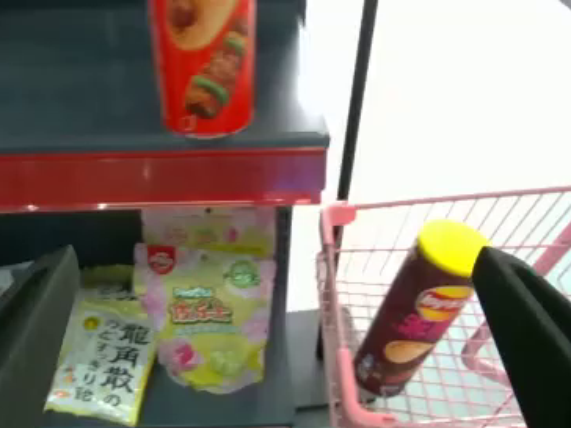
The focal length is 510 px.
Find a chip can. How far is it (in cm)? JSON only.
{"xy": [201, 29], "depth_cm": 30.6}
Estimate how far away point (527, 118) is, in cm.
230.6
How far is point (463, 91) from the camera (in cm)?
242.9
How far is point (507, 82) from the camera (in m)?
2.49
